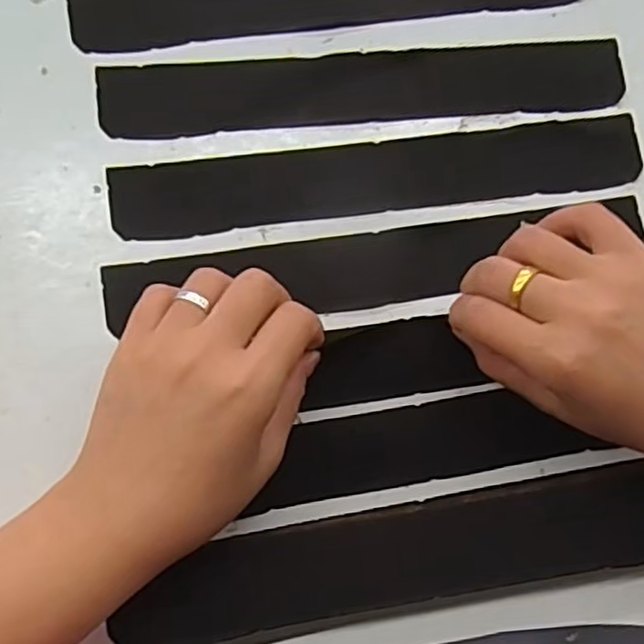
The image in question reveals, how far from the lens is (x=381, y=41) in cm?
34.7

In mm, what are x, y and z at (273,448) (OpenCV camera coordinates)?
(-20, 51, 278)

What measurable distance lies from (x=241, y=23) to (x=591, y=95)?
0.590 ft

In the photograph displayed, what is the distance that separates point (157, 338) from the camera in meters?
0.264

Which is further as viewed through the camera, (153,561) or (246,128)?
(246,128)

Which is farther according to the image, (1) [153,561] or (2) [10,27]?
(2) [10,27]

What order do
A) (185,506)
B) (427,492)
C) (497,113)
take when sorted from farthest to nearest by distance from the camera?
(497,113)
(427,492)
(185,506)

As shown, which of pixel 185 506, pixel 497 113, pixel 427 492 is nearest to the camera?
pixel 185 506

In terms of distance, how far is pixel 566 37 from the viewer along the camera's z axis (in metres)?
0.354

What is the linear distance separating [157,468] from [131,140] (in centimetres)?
17.2

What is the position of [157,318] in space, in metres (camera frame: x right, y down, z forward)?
(-0.064, -0.001, 0.271)

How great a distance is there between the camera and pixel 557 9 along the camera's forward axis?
1.166 feet

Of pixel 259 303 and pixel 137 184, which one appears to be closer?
pixel 259 303

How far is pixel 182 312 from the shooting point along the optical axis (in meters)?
0.269

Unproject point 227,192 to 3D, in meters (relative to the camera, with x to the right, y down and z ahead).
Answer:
(-0.045, -0.061, 0.329)

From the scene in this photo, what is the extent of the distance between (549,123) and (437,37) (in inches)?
2.78

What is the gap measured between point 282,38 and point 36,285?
0.169 m

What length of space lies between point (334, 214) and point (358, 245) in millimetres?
21

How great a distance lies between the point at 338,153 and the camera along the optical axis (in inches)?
13.33

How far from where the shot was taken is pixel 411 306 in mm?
325

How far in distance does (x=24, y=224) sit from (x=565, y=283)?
0.243 meters

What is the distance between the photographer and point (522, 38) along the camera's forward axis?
1.154 ft

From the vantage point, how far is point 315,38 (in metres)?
0.348
